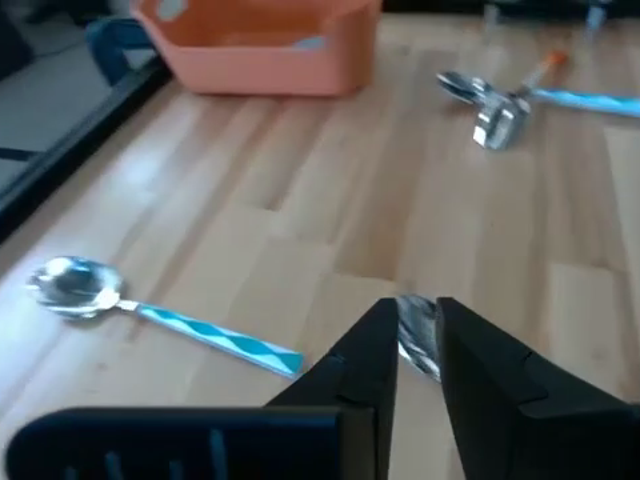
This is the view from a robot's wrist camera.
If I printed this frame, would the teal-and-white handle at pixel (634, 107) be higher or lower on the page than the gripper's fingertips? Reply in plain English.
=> In the frame, the teal-and-white handle at pixel (634, 107) appears higher than the gripper's fingertips.
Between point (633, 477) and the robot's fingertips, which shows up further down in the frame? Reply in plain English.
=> In the frame, point (633, 477) appears further down.
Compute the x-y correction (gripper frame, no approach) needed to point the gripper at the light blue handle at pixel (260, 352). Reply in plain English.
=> The in-plane displacement from the gripper axis to the light blue handle at pixel (260, 352) amounts to 7.1 cm to the left and 7.2 cm down.
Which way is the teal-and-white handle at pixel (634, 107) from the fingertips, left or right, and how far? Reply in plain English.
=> Measured sideways from the fingers, the position of the teal-and-white handle at pixel (634, 107) is 18.8 cm to the right.
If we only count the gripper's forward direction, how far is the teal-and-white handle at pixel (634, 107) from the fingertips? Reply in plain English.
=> Depth-wise, along the approach, the teal-and-white handle at pixel (634, 107) lies in front of the fingers by 25.7 cm.
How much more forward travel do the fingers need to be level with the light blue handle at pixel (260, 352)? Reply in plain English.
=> The fingertips would draw even with the light blue handle at pixel (260, 352) after a forward move of 9.1 cm.
